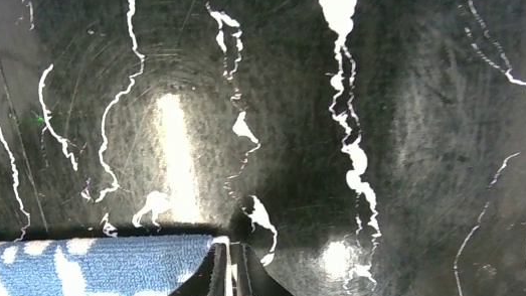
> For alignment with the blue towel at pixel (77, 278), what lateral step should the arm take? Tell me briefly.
6.2 cm to the left to line up with the blue towel at pixel (77, 278).
